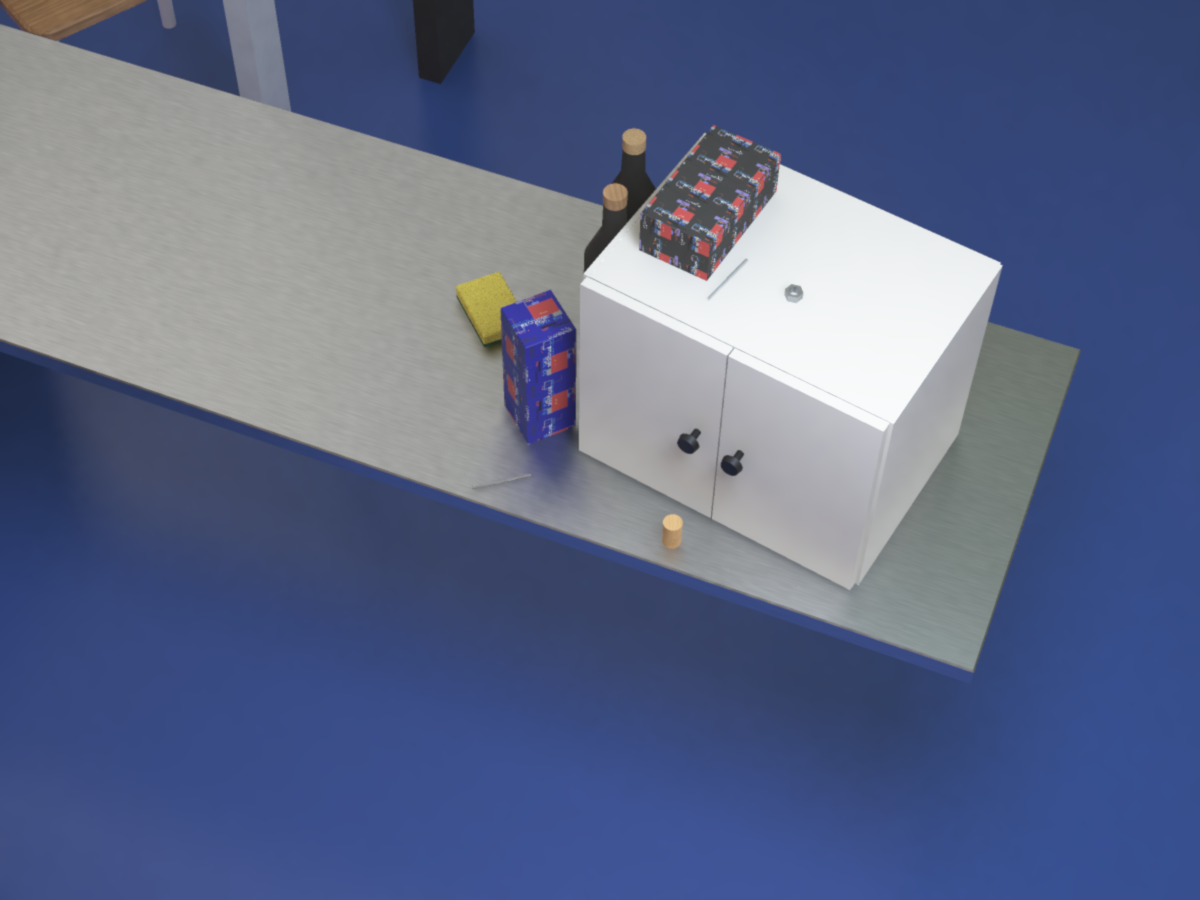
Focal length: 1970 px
The z-distance from the camera to the nut @ (792, 297) is 2.28 m.
The z-distance from the camera to the cylinder @ (672, 531) is 2.44 m.
The z-distance from the camera to the sponge @ (485, 305) is 2.68 m.
The z-distance from the camera to the surface at (514, 477) is 2.53 m.
